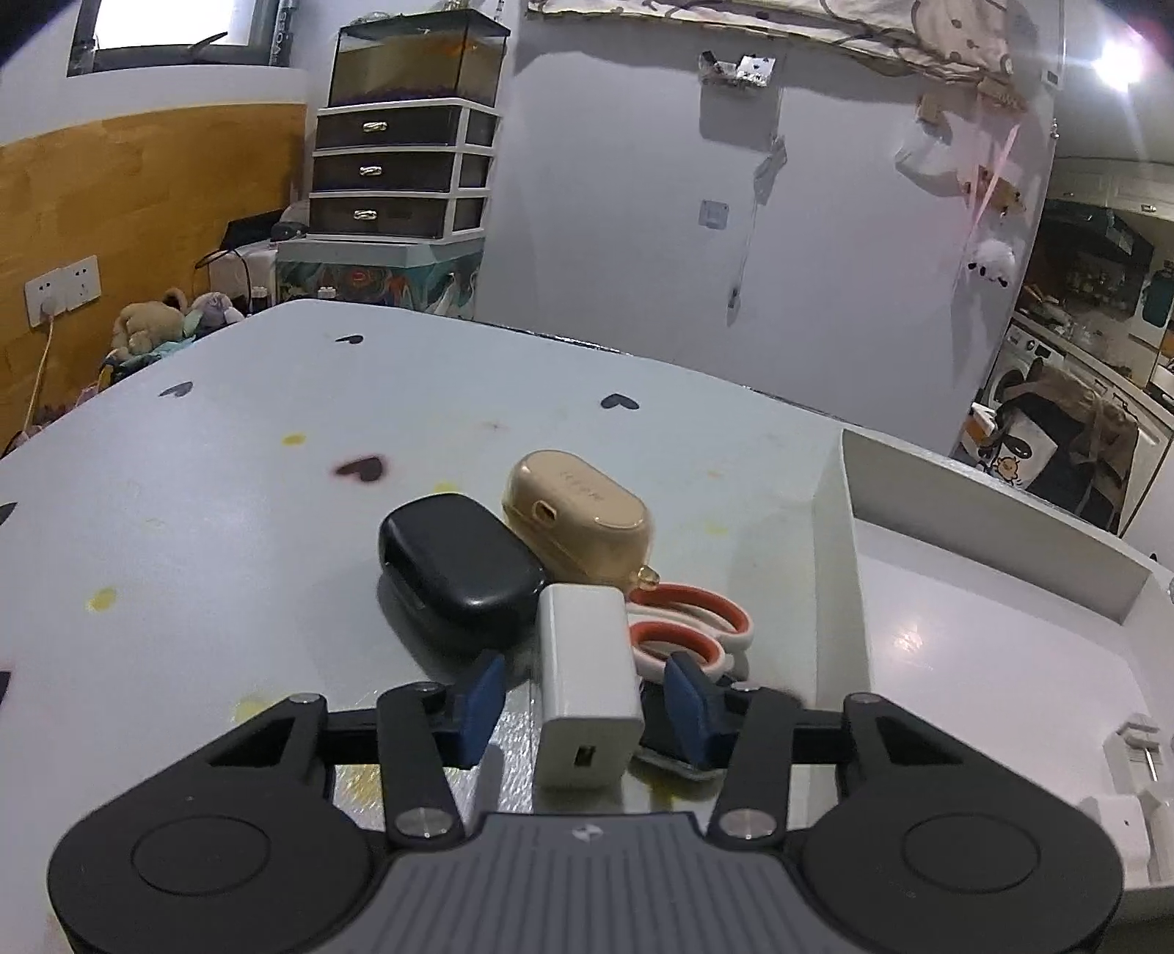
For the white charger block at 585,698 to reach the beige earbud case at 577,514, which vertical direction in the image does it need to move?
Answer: up
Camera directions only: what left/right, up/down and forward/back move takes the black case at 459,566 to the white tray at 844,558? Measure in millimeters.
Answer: 158 right, 1 up, 24 forward
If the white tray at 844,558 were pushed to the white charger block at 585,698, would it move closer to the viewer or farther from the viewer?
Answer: closer
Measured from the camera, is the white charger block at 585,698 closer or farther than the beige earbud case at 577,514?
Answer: closer
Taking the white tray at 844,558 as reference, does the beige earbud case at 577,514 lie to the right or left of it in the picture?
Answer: left
